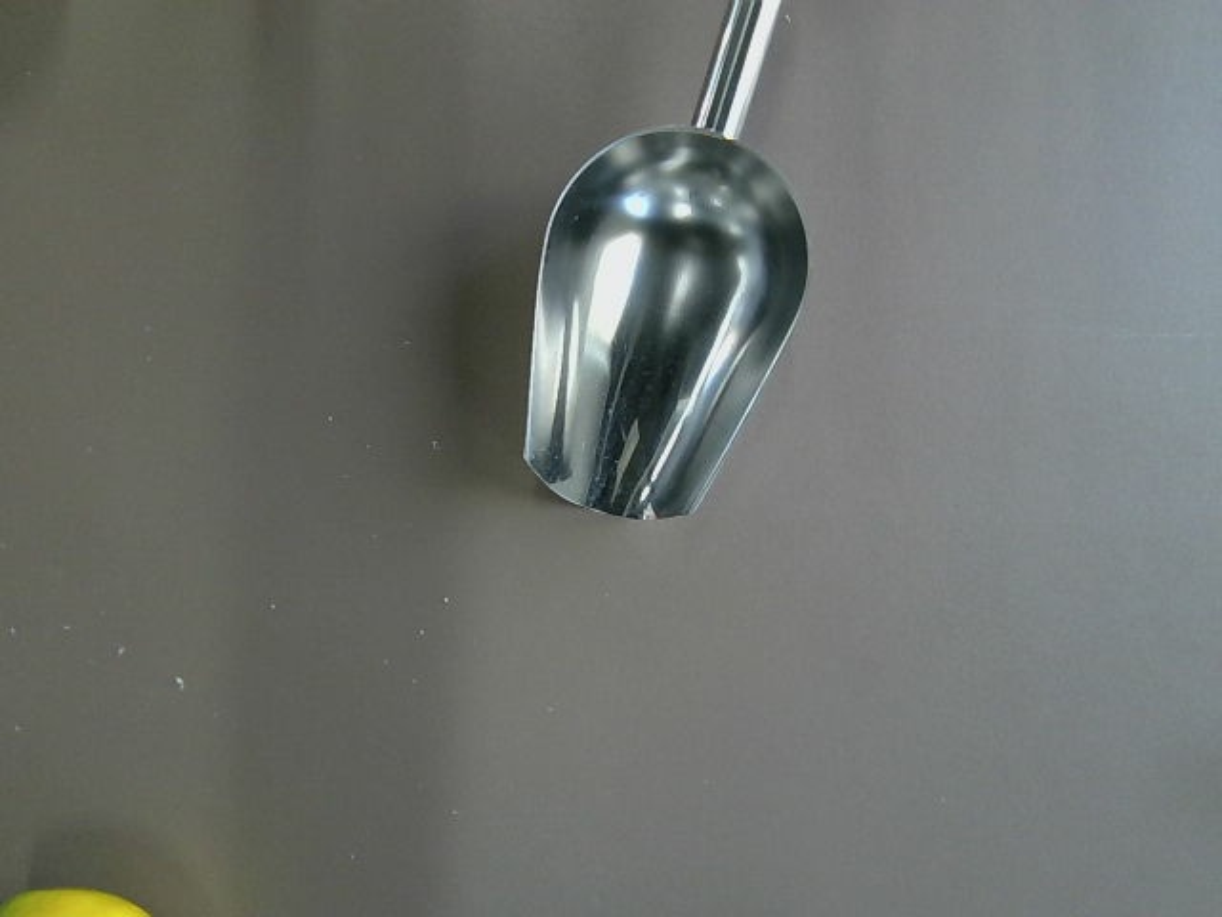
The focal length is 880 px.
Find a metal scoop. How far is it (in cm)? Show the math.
Pixel: (673, 276)
Endpoints: (546, 239), (804, 271)
Size in the image = √((804 − 546)² + (271 − 239)²) = 260 px
Physical size ≈ 9.3 cm
Distance from the camera = focal length × physical size / size in the image = 880 × 9.3 / 260 = 31.5 cm
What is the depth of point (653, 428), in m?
0.335
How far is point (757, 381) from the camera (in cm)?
32.6
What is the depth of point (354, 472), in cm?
35.6
